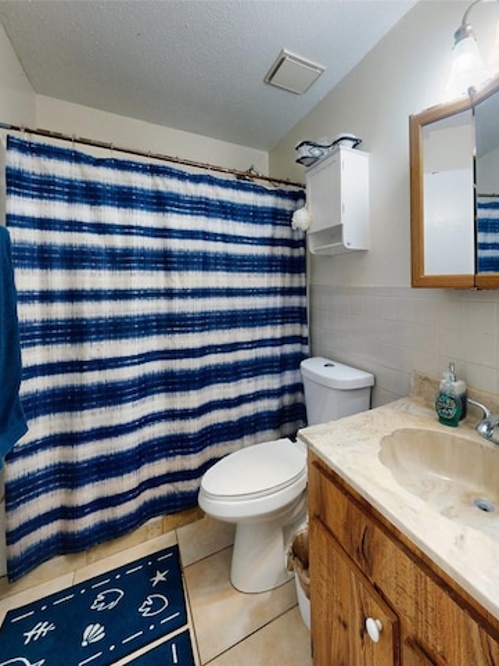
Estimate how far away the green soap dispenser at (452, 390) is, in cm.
102.7
